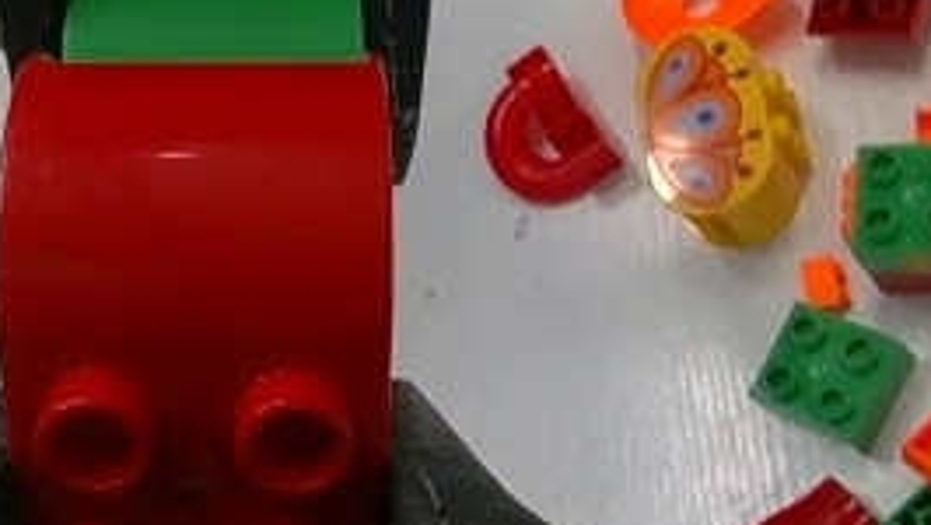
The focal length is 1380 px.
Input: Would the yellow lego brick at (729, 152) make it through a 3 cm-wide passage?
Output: no
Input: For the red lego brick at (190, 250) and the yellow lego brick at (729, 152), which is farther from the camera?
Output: the yellow lego brick
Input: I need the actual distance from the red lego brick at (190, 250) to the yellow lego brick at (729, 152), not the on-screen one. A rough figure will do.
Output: 34 cm
